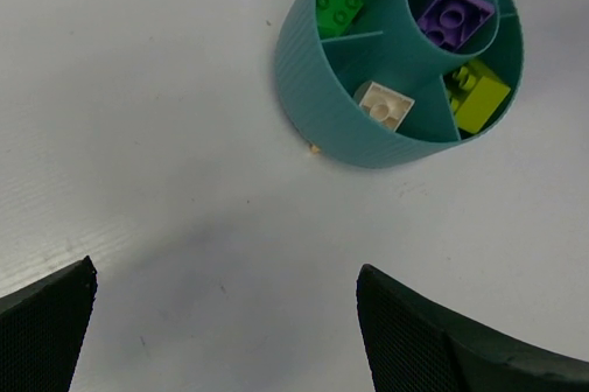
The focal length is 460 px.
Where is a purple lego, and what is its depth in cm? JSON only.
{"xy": [456, 14], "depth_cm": 26.2}
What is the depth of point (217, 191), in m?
0.325
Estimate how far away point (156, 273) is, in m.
0.308
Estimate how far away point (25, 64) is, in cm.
30.1
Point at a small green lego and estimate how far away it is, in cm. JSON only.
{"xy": [337, 4], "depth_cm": 31.2}
